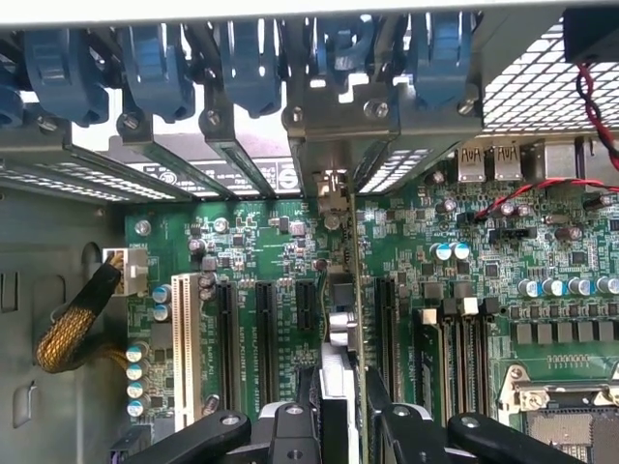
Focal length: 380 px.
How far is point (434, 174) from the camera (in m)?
0.19
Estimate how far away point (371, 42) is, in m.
0.08
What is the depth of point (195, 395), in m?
0.19
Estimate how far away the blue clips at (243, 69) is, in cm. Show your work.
Real size ≈ 1.2 cm
Endpoints: (223, 72), (277, 65)
Size in the image = sqrt((277 - 223)^2 + (72 - 65)^2) = 54 px
Distance = focal length * real size / size in the image = 380 * 1.2 / 54 = 8.4 cm
